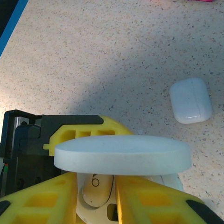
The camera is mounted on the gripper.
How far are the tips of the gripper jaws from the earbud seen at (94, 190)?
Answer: approx. 0.6 centimeters
